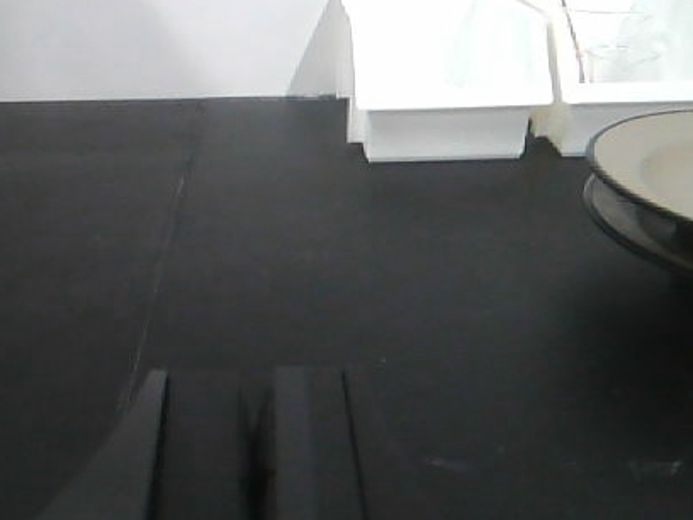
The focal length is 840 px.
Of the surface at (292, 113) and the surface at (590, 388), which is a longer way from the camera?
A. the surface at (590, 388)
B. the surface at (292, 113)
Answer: B
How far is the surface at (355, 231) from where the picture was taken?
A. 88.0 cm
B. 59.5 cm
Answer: B
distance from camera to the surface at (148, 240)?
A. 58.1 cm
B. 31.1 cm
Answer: A
